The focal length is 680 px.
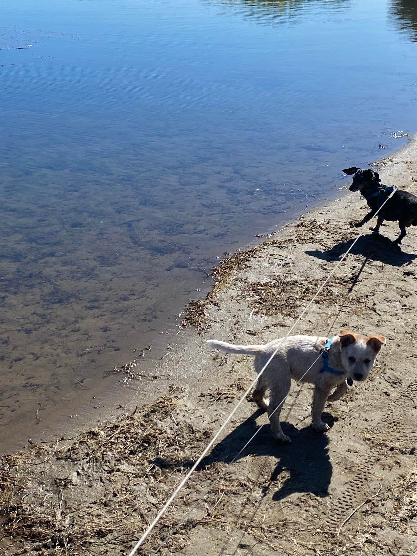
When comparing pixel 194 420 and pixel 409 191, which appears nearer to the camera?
pixel 194 420

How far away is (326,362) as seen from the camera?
5155mm

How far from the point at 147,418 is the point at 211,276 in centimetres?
257

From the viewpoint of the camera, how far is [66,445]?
17.9ft

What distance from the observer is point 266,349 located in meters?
5.40

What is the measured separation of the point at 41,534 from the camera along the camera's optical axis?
464 centimetres

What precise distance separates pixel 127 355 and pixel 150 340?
315 mm

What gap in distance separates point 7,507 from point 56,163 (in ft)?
24.6

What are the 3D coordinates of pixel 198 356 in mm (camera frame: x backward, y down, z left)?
(-6575, 702, 82)

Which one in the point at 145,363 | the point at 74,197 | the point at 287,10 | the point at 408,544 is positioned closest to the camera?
the point at 408,544

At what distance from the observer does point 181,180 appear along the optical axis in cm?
1091

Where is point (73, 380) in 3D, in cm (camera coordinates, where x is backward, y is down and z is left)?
(-624, 87, 118)

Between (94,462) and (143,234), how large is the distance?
4.19 metres

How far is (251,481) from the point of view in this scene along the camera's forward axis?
198 inches

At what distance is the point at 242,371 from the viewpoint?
6.34 meters

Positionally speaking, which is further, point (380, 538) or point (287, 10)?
point (287, 10)

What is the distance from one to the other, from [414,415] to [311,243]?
139 inches

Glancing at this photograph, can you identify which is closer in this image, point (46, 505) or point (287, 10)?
point (46, 505)

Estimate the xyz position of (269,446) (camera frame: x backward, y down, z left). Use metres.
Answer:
(-5.41, 1.25, -0.48)

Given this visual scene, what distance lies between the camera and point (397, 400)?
18.9 ft

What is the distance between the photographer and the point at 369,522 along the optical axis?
458 cm

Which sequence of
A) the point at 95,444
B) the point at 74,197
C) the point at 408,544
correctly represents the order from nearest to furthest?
the point at 408,544 → the point at 95,444 → the point at 74,197

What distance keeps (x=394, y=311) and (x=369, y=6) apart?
3632 centimetres
